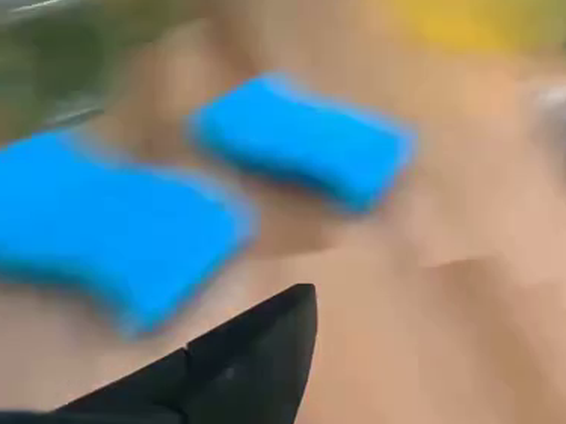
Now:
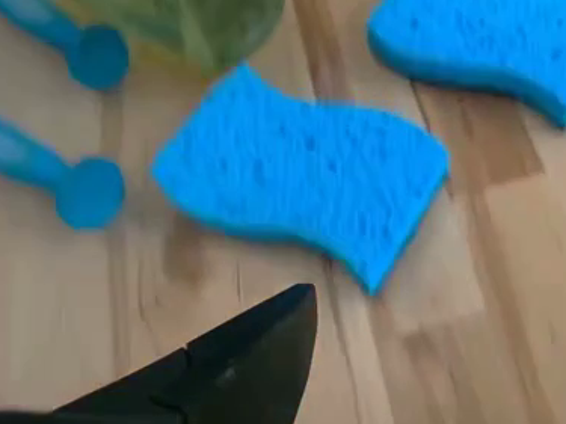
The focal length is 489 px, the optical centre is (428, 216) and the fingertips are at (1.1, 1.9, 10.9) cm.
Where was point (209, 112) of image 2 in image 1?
[2, 161]
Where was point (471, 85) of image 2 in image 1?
[282, 170]
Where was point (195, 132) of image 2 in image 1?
out of view
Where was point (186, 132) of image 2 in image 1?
out of view
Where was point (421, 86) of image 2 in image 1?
[236, 171]
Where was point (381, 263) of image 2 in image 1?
[156, 309]
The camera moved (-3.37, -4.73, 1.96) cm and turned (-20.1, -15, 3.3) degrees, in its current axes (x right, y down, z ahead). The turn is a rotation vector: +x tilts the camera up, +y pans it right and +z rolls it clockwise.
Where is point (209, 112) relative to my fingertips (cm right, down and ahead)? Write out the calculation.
Same point in image 1: (2, 161)
Lens distortion: small
Without the rotation = (2, 161) rotated by (20.1, 15, -3.3) degrees = (157, 19)
Shift in y = 19 - 112 = -93 px
Pixels from centre = 19 - 216 = -197 px
Depth = (focal length · move down - pixels from centre · move ahead) / shift = (489 · (-4.73) - (-197) · 1.96) / (-93) = (-2312.97 - (-386.12)) / (-93) = -1926.85 / (-93) = 20.7 cm
Right of the camera = (x - centre x) · depth / focal length = (209 - 428) · 20.7 / 489 = -9.3 cm
Down from the camera = (y - centre y) · depth / focal length = (112 - 216) · 20.7 / 489 = -4.4 cm
Offset = (right, down, depth) - fingertips = (-9.3, -4.4, 20.7) - (1.1, 1.9, 10.9) = (-10.4, -6.3, 9.8) cm
Between the fingers? no
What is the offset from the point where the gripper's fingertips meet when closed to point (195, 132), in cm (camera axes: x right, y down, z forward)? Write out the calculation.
Same point in image 1: out of view, so can't triangulate
Estimated depth ≈ 19.7 cm
Right of the camera = (x - centre x) · depth / focal length = (195 - 428) · 19.7 / 489 = -9.4 cm
Down from the camera = (y - centre y) · depth / focal length = (132 - 216) · 19.7 / 489 = -3.4 cm
Offset = (right, down, depth) - fingertips = (-9.4, -3.4, 19.7) - (1.1, 1.9, 10.9) = (-10.5, -5.3, 8.8) cm
Between the fingers? no
